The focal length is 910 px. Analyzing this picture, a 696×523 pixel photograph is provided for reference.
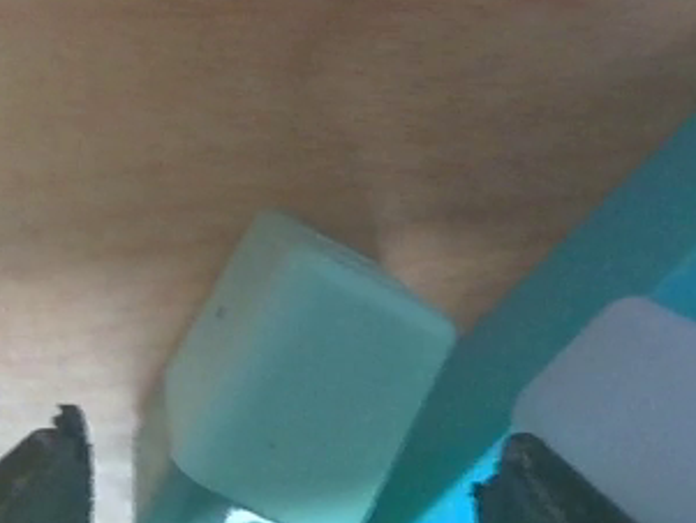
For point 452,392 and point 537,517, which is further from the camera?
point 452,392

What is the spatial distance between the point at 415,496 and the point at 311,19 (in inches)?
2.94

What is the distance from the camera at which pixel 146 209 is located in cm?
14.5

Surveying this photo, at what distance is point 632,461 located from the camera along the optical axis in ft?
0.35

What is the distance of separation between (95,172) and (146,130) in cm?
1.0

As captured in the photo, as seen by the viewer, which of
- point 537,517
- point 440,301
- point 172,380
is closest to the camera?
point 537,517

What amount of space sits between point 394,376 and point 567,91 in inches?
2.59

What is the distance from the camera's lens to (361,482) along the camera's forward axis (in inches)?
4.67

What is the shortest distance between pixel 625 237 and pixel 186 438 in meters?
0.08

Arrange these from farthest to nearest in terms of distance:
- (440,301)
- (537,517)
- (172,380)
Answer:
(440,301)
(172,380)
(537,517)

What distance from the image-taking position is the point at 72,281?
0.14m

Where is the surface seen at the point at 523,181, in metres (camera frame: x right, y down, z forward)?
(0.030, -0.014, 0.158)

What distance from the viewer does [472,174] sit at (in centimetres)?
15.5

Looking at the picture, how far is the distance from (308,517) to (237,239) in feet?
0.16

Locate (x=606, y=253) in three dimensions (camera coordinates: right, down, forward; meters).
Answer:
(0.041, -0.002, 0.150)

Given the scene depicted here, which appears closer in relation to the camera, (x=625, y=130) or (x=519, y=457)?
(x=519, y=457)

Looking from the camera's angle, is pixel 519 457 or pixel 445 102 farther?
pixel 445 102

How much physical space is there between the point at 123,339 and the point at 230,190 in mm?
30

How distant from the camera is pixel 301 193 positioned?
5.90 inches

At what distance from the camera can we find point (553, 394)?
4.91 inches

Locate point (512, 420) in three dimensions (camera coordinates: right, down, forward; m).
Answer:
(0.023, 0.022, 0.131)

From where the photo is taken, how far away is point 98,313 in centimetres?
14.7

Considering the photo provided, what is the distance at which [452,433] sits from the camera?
0.14m
